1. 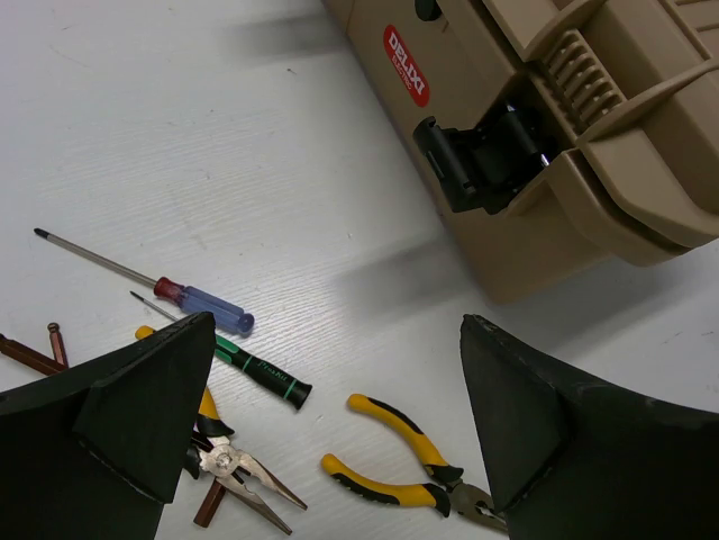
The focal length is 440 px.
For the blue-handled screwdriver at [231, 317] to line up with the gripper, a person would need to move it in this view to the right.
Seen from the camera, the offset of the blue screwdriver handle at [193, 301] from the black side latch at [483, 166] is 188 mm to the left, 80 mm down and 64 mm forward.
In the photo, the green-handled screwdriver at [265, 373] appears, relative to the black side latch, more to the left.
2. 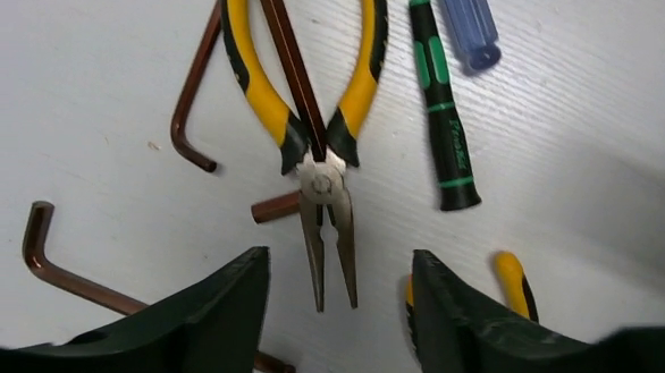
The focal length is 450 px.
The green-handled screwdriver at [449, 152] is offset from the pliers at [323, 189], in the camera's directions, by 57 mm to the right, 17 mm up and 2 mm back.
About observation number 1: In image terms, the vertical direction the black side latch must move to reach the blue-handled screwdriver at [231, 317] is down.
